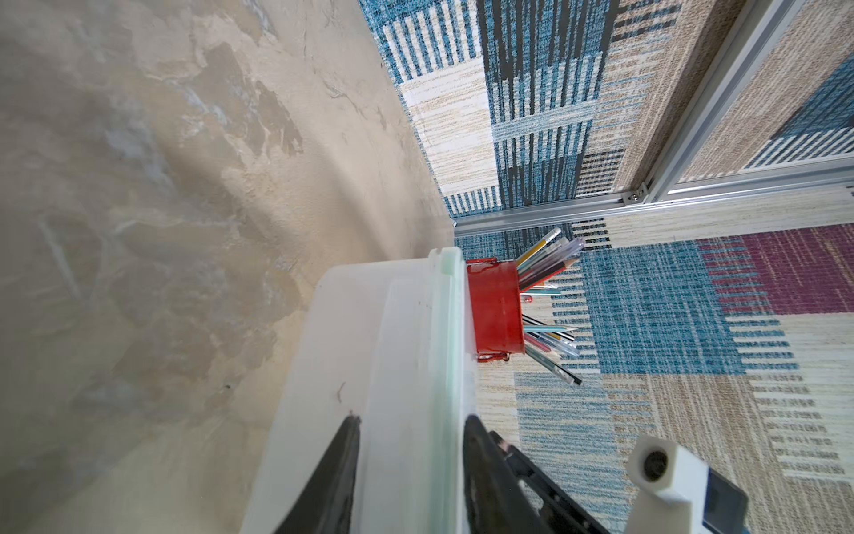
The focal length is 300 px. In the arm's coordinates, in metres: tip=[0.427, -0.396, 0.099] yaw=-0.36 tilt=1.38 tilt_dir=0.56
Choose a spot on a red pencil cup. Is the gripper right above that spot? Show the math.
Red pencil cup: pixel (493, 277)
Spot straight below the gripper: (227, 424)
Error right in the image ~ 0.186 m
Error up in the image ~ 0.114 m
Image right, in the arm's axes = (cos(yaw), sin(yaw)) = (cos(-0.36), sin(-0.36)) = (0.936, -0.352)
Image up, in the arm's axes = (-sin(yaw), cos(yaw)) = (0.352, 0.936)
Move = error right * image right + error up * image up = 0.186 * (0.936, -0.352) + 0.114 * (0.352, 0.936) = (0.214, 0.041) m
New position = tip + move = (0.427, -0.396) + (0.214, 0.041) = (0.641, -0.355) m
Length of the move = sqrt(0.214**2 + 0.041**2) = 0.218 m
Lined up (within 0.02 m)? 0.218 >= 0.02, so no
